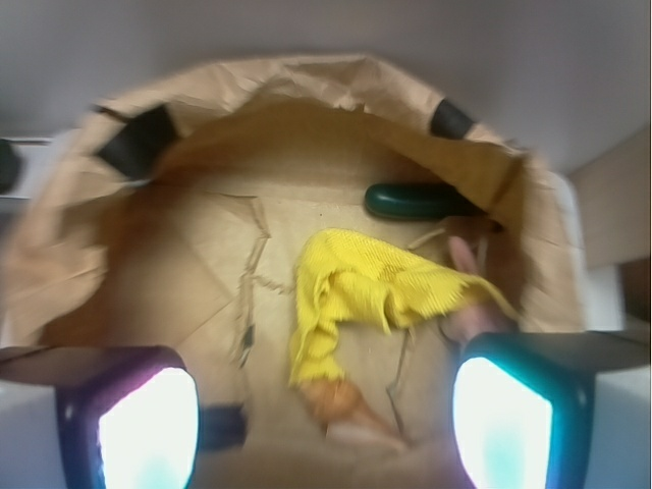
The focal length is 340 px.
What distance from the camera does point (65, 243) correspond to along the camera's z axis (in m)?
0.131

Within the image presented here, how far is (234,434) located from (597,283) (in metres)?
0.271

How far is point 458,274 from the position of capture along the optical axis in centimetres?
18.4

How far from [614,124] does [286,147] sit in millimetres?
203

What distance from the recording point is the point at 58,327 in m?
0.125

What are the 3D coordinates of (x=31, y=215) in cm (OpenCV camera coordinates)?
(-11.3, -1.4, 12.8)

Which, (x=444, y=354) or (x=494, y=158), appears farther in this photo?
(x=444, y=354)

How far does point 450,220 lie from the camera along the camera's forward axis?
22.1cm

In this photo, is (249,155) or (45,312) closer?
(45,312)

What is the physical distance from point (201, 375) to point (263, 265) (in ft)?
0.259

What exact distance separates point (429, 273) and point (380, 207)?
0.183 ft

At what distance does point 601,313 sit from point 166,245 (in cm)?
31.2

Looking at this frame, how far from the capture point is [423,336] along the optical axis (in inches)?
8.53

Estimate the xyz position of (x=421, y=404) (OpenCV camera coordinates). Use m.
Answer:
(0.070, 0.098, 0.207)

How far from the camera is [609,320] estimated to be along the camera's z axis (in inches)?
8.89

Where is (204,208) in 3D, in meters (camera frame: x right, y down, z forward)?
(-0.072, -0.028, 0.230)

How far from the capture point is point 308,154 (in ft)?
0.720

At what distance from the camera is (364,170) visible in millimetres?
227

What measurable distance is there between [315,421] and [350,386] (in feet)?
0.103

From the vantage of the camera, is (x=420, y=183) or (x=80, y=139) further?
(x=420, y=183)

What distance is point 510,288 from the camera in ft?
0.527
